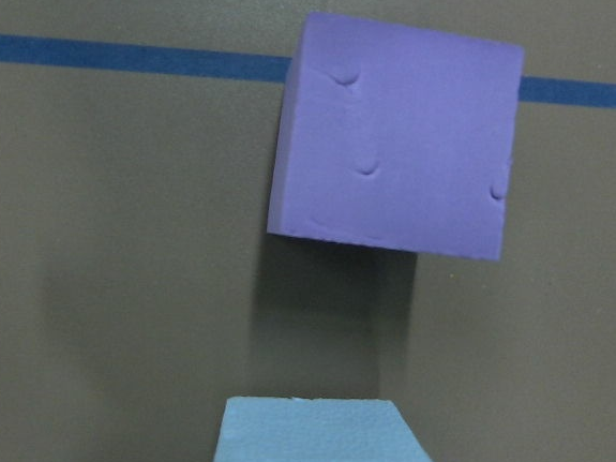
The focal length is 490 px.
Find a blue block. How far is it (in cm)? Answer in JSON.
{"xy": [283, 445], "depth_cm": 14.0}
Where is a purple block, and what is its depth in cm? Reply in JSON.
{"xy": [395, 139], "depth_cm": 13.1}
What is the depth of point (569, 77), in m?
0.199
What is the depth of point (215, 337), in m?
0.187
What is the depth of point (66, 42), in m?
0.182
